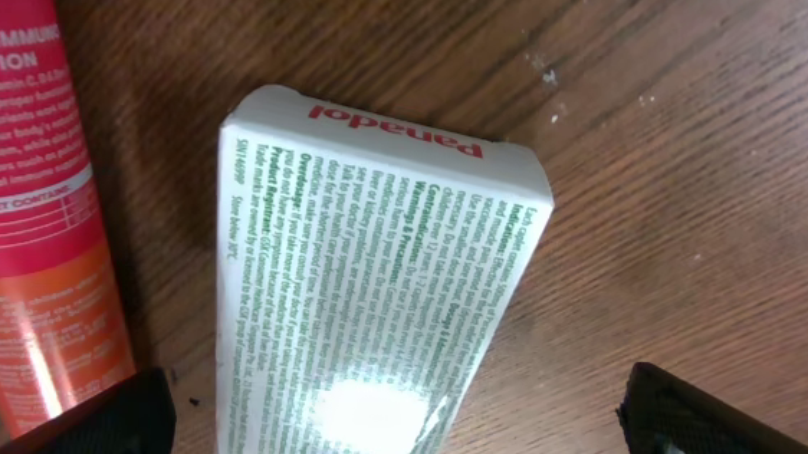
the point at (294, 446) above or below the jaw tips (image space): below
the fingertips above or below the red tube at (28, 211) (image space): below
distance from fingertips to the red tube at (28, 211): 0.07 m
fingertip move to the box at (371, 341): 0.00 m left, then 0.02 m up, then 0.01 m back
